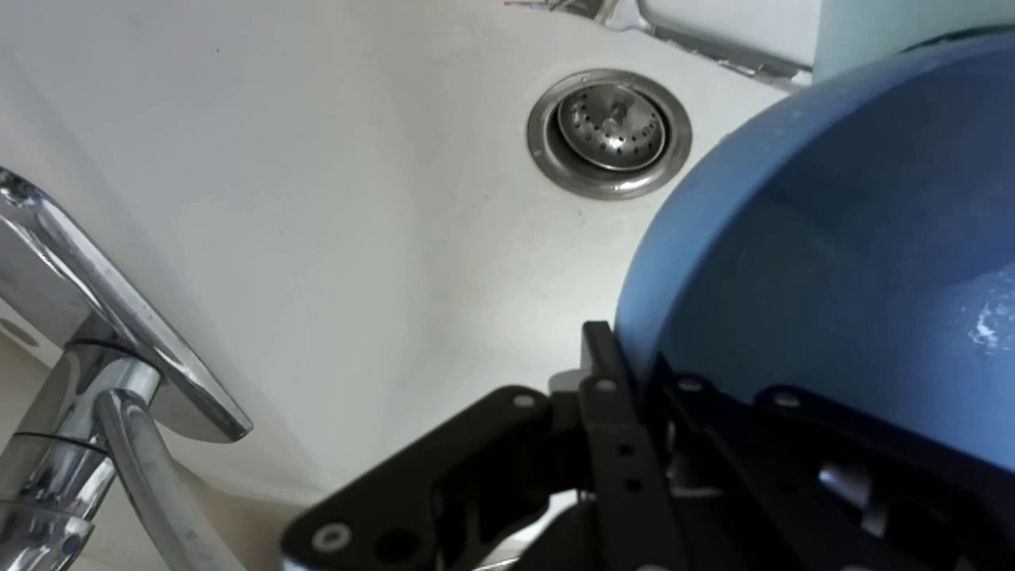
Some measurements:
1. Does the metal drain fit in 20 cm of space side to side? Yes or no?
Yes.
2. Estimate the distance that separates the metal drain seen at (610,131) and the blue bowl seen at (856,262).
26.7 cm.
3. Where along the depth axis is the blue bowl, counting from the camera?
18.6 cm.
